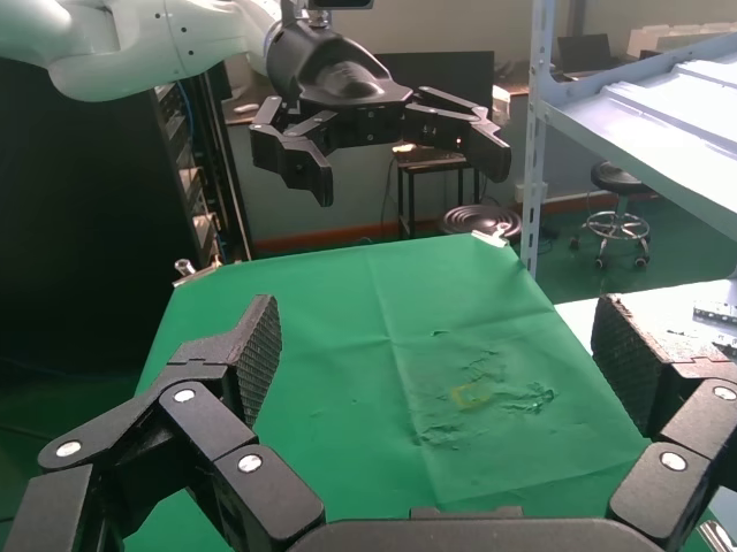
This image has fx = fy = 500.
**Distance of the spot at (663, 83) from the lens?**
I'd say 73.1 centimetres.

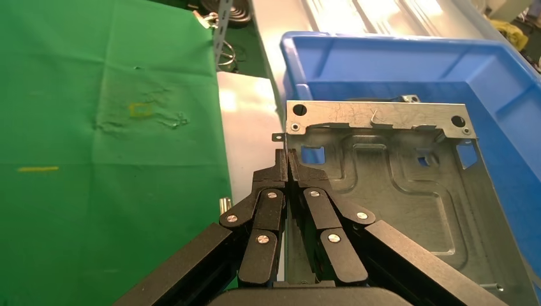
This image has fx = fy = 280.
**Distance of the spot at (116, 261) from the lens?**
I'd say 47.5 centimetres.

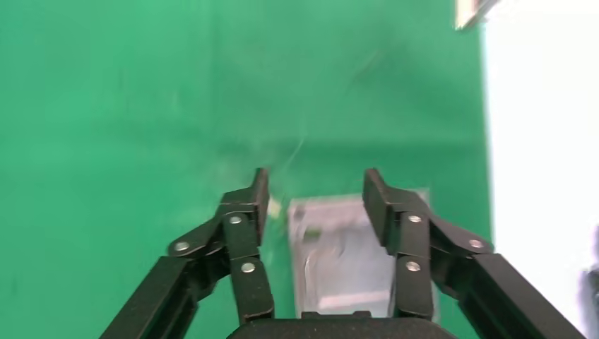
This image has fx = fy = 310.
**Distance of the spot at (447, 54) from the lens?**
I'd say 25.1 centimetres.

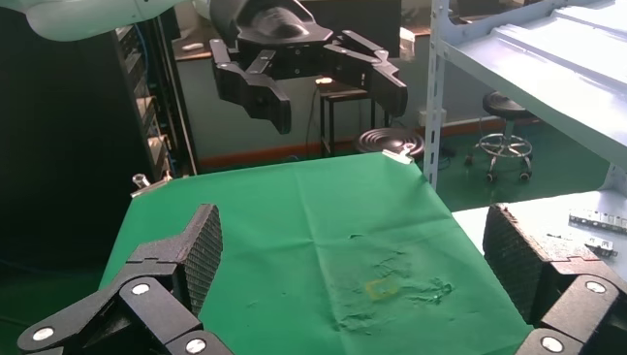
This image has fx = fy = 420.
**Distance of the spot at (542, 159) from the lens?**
I'd say 308.7 centimetres.

